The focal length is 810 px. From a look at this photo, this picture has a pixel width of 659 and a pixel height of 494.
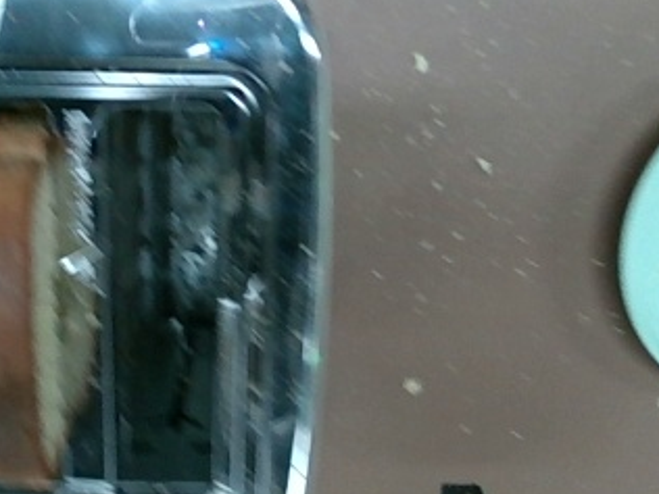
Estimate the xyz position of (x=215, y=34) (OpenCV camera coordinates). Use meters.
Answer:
(-0.033, -0.062, 0.229)

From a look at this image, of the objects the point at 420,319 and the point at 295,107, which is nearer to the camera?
the point at 295,107

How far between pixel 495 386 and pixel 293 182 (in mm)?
279

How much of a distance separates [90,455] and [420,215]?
23.6 centimetres

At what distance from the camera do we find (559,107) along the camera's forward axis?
437 millimetres

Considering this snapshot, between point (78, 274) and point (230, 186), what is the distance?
0.056 metres

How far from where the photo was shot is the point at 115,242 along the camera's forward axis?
0.821ft

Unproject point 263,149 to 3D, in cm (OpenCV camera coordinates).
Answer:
(-2.0, -3.0, 24.3)

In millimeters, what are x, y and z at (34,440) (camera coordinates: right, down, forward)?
(-81, 53, 219)

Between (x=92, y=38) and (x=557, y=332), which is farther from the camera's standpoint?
(x=557, y=332)

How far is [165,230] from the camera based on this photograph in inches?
9.95

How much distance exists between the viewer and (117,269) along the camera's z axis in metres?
0.253

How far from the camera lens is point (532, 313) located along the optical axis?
0.473 metres

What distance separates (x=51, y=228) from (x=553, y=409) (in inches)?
13.91

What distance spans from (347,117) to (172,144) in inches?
7.67

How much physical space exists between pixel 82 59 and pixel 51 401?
100 millimetres

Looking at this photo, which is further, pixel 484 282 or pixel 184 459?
pixel 484 282

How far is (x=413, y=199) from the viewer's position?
17.48 inches

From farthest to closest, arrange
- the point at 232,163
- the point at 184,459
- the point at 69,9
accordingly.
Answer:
the point at 184,459
the point at 232,163
the point at 69,9

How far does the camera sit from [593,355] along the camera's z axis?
48.6cm

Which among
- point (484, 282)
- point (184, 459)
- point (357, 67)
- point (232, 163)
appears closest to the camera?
point (232, 163)

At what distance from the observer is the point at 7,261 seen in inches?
8.03

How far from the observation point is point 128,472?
10.82 inches
